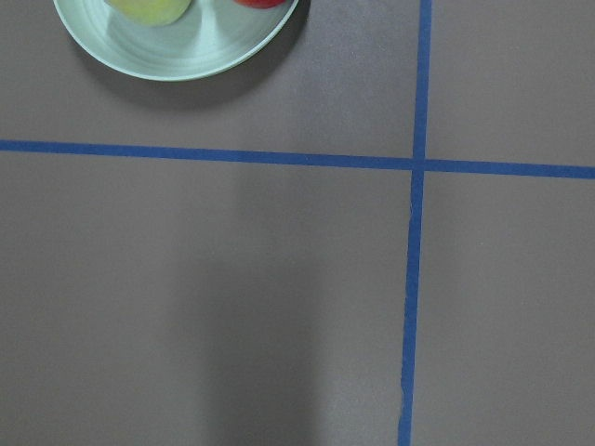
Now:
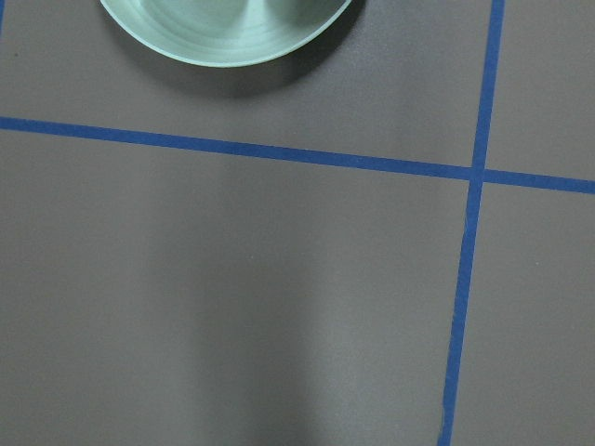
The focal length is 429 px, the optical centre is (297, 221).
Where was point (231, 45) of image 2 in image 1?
[187, 63]
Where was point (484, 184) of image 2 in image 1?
[425, 173]
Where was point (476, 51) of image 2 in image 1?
[408, 54]
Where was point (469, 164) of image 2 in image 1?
[411, 155]
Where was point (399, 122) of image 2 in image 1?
[343, 121]
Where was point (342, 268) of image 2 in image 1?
[299, 259]
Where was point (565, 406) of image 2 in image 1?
[522, 380]
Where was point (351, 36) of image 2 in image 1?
[295, 49]
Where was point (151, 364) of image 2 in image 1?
[124, 361]
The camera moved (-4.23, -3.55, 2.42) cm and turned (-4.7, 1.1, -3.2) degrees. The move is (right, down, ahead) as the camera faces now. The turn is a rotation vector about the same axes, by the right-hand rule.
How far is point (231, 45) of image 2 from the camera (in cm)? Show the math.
Match in image 1: (187, 63)
Lens distortion: small
With the camera's turn undone = (187, 63) rotated by (4.7, -1.1, 3.2) degrees = (184, 14)
Parallax in x = 184 - 231 = -47 px
Pixels from centre = 184 - 297 = -113 px
Depth = (focal length × move right - pixels from centre × move ahead) / parallax = (429 × (-4.23) - (-113) × 2.42) / (-47) = (-1814.67 - (-273.46)) / (-47) = -1541.21 / (-47) = 32.8 cm
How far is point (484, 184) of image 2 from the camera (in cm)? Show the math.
Match in image 1: (425, 173)
Lens distortion: small
With the camera's turn undone = (425, 173) rotated by (4.7, -1.1, 3.2) degrees = (421, 144)
Parallax in x = 421 - 484 = -63 px
Pixels from centre = 421 - 297 = 124 px
Depth = (focal length × move right - pixels from centre × move ahead) / parallax = (429 × (-4.23) - 124 × 2.42) / (-63) = (-1814.67 - 300.08) / (-63) = -2114.75 / (-63) = 33.6 cm
